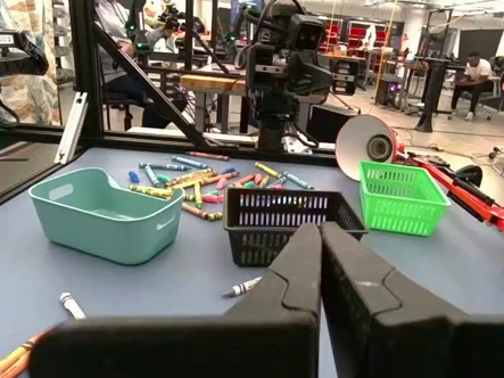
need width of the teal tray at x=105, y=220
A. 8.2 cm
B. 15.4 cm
B
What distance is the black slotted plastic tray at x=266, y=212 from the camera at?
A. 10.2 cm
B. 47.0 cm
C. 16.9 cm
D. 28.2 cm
B
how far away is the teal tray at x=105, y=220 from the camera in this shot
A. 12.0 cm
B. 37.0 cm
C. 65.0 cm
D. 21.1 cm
B
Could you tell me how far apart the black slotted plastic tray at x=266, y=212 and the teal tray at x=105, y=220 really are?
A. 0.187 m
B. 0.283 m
A
